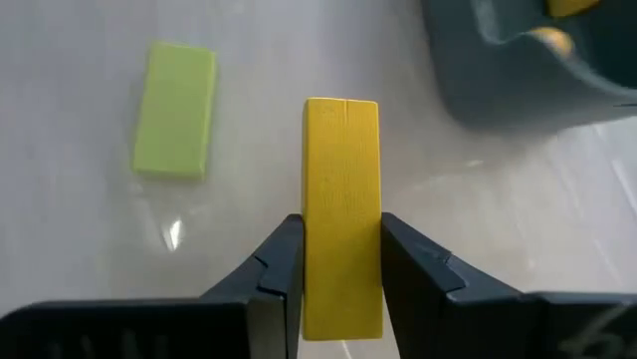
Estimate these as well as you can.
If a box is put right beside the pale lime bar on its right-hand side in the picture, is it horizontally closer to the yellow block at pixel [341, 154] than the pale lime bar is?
yes

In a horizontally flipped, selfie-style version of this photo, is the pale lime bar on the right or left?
right

